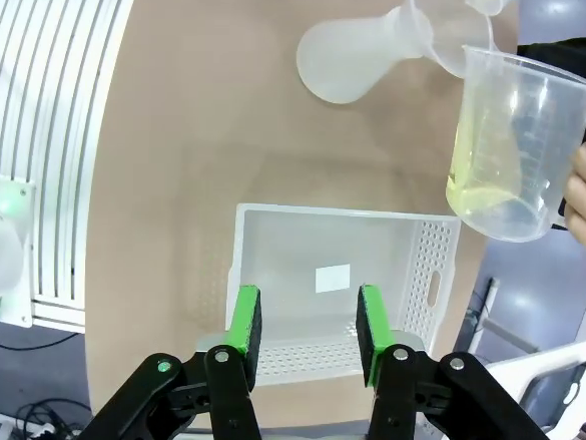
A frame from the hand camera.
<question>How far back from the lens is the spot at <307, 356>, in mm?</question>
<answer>459mm</answer>
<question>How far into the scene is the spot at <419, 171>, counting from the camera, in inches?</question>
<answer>19.4in</answer>
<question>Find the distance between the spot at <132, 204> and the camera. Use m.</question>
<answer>0.384m</answer>
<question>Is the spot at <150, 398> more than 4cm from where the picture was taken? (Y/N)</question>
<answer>Y</answer>
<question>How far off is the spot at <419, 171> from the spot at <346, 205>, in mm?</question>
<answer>124mm</answer>
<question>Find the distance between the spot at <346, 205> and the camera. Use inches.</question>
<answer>18.4in</answer>
